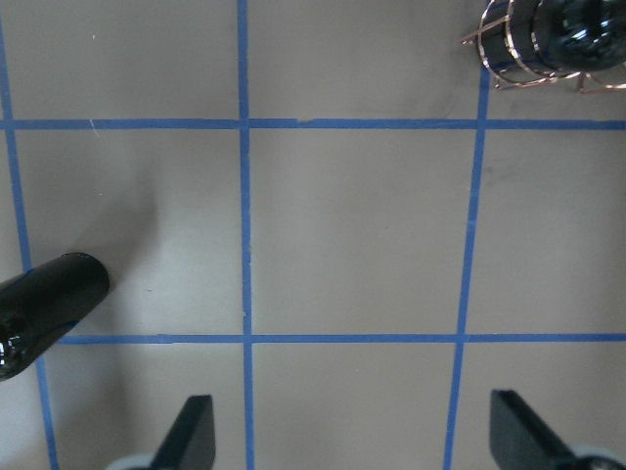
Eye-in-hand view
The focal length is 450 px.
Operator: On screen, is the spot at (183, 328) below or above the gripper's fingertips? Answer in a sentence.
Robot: In the shot, the spot at (183, 328) is above the gripper's fingertips.
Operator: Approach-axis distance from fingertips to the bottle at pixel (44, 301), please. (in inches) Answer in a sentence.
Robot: For the fingertips to be even with the bottle at pixel (44, 301), the arm must advance 9.0 inches.
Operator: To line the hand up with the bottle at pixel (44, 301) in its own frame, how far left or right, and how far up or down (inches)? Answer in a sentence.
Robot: Aligning the claw with the bottle at pixel (44, 301) in the tool frame takes 9.6 inches to the left and 1.0 inches down.
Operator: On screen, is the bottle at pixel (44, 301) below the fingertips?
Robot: No.
